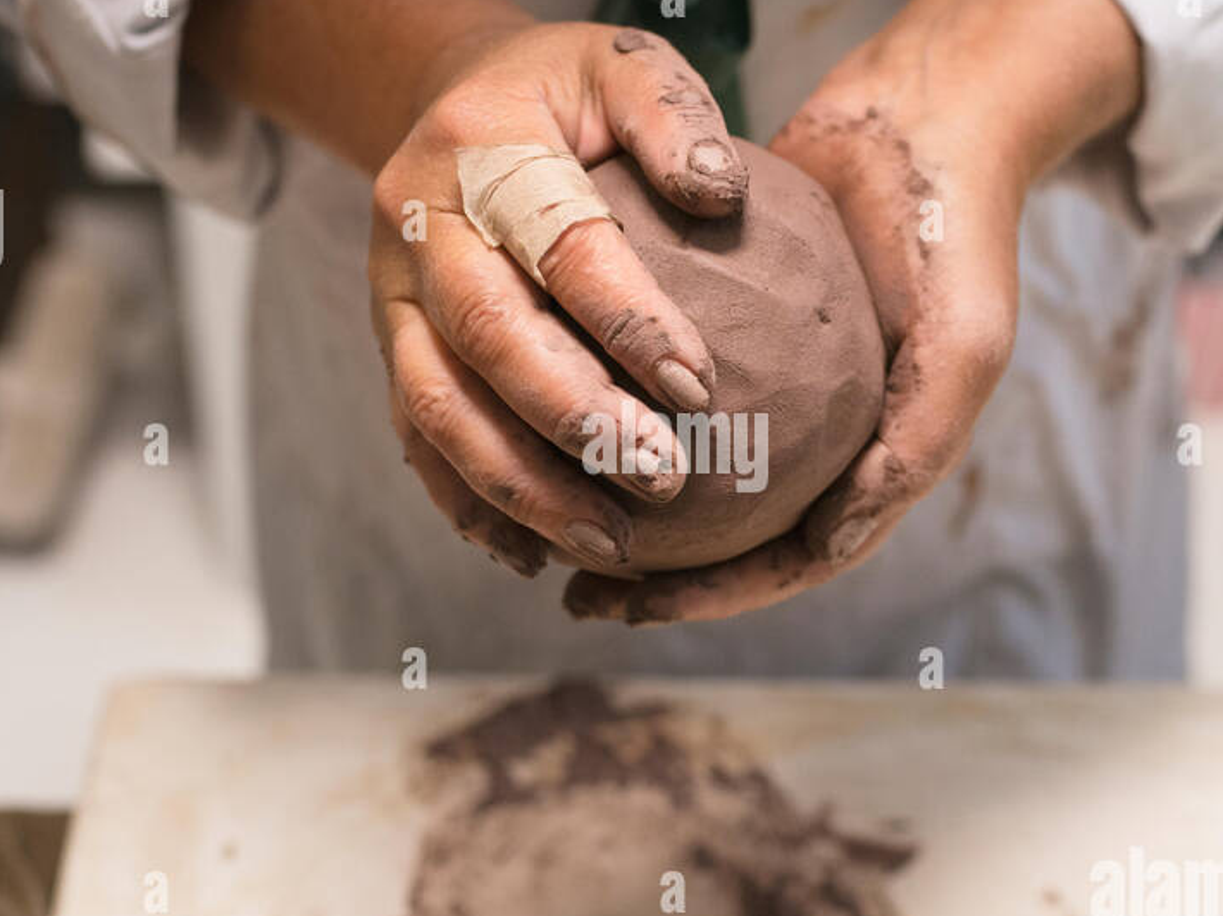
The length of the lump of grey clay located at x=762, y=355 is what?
approx. 104 mm
